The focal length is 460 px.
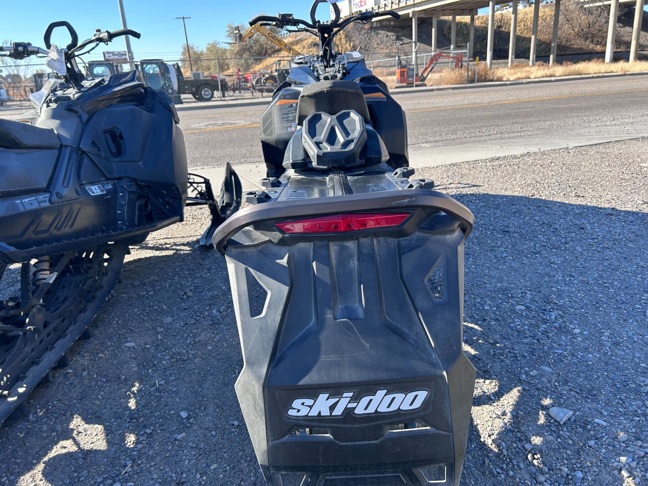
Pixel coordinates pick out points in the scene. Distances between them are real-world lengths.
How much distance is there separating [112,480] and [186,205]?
268 cm

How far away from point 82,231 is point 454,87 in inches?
852

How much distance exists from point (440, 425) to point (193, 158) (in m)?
7.96

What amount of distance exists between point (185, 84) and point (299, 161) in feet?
76.0

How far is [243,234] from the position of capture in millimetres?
1821

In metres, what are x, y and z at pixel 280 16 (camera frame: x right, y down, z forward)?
(-0.40, -2.11, 4.30)

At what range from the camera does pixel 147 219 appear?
11.8ft

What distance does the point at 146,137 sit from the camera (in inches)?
141

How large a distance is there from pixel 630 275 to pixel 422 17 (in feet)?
151

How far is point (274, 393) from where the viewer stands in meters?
1.57

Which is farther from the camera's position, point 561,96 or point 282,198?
point 561,96

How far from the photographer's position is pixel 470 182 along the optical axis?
624cm

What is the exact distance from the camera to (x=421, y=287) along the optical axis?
5.51 ft

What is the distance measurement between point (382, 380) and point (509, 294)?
2.20 meters

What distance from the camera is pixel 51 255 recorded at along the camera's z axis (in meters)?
2.98

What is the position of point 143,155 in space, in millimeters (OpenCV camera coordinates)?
(-1365, -661, 3502)

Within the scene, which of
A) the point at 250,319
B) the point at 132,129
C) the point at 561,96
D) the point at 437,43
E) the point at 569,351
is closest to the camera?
the point at 250,319

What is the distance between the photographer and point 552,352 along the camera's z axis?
2.74 metres

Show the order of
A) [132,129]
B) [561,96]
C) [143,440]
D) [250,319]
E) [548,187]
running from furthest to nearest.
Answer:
[561,96] → [548,187] → [132,129] → [143,440] → [250,319]

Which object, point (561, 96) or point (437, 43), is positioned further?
point (437, 43)

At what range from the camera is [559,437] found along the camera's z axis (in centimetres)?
215

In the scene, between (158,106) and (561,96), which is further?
(561,96)

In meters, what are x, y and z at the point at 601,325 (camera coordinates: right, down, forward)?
(1.79, 0.54, 2.99)
